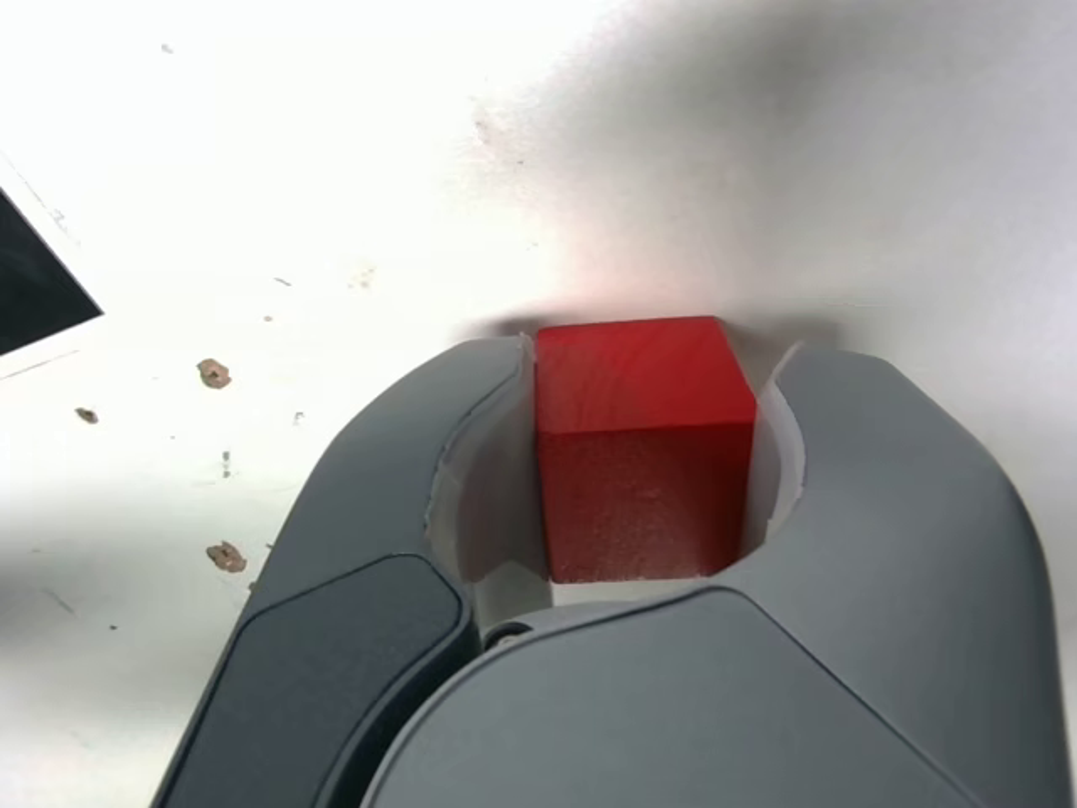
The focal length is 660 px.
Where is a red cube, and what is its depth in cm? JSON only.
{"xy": [643, 441], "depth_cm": 11.4}
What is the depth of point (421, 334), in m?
0.148
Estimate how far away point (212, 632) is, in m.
0.211
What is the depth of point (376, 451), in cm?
9.5
